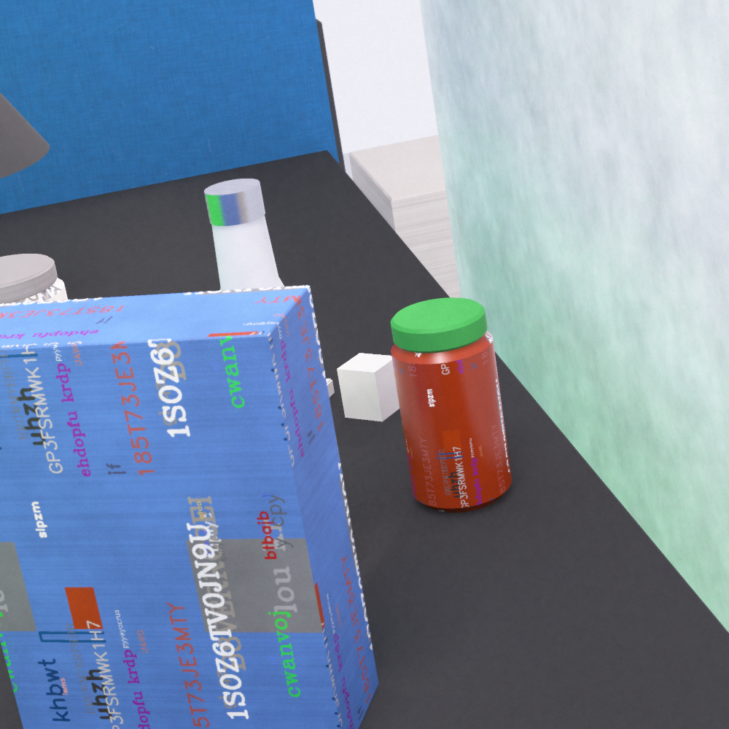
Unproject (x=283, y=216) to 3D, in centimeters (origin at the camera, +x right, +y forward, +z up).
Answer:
(-8.2, 168.3, 15.1)

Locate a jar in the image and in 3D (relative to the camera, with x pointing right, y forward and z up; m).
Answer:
[450,404], at (0.050, 0.964, -0.024)

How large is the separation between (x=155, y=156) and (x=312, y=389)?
1.183m

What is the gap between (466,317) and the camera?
0.961m

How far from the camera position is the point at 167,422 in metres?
0.729

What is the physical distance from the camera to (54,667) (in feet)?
2.622

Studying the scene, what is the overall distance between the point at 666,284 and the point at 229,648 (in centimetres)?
58.9

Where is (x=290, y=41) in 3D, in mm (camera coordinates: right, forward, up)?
(-84, 1875, 367)

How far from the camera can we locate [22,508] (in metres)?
0.767

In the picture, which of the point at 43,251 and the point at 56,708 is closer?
the point at 56,708

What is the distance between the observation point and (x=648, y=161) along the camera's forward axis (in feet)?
4.016

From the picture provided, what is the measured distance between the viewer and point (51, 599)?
2.571 ft

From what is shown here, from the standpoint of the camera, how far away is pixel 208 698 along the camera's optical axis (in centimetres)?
78.2

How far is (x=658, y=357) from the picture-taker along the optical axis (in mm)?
1300

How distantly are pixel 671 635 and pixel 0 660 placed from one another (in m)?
0.367

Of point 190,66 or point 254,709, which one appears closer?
point 254,709

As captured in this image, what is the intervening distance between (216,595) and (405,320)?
26.9 centimetres

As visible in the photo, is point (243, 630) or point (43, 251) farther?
point (43, 251)
